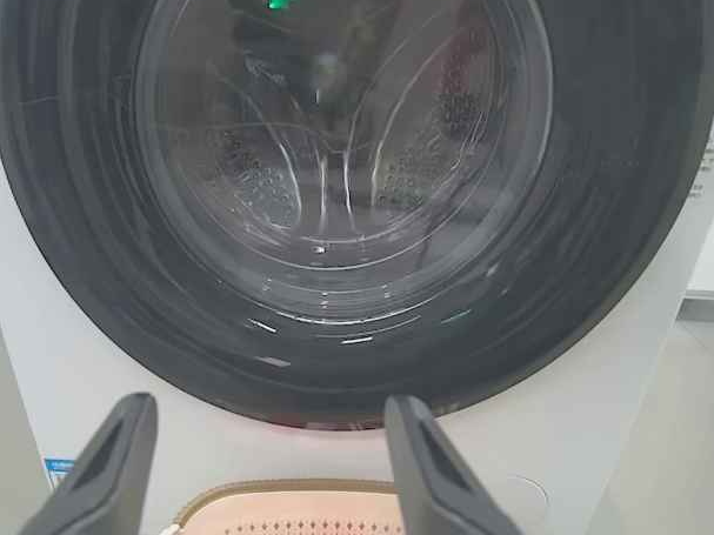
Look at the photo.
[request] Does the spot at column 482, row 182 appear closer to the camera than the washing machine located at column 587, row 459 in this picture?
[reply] Yes.
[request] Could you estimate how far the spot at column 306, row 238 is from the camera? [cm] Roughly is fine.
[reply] 50 centimeters.
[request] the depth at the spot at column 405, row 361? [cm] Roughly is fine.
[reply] 47 centimeters.
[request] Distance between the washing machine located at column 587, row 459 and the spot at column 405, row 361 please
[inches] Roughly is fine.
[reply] 9 inches.
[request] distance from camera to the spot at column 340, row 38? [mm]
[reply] 429 millimeters.
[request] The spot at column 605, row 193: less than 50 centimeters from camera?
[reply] Yes.
